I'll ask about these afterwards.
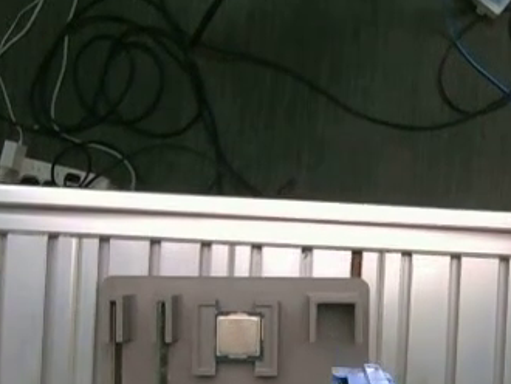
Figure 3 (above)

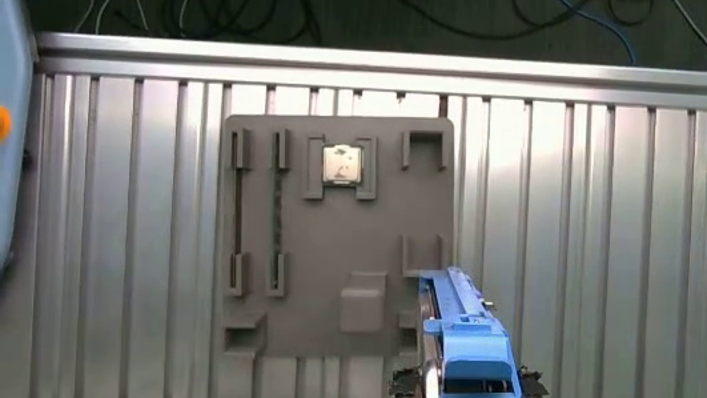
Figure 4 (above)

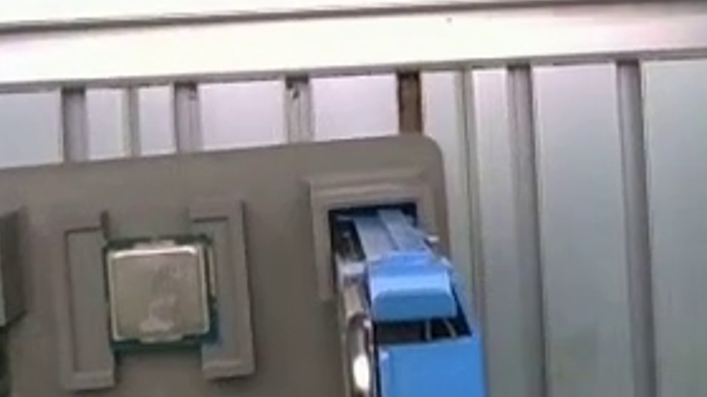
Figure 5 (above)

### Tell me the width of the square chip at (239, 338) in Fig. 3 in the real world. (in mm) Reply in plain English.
35 mm or so.

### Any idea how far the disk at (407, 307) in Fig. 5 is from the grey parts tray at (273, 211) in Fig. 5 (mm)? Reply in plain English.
My estimate is 155 mm.

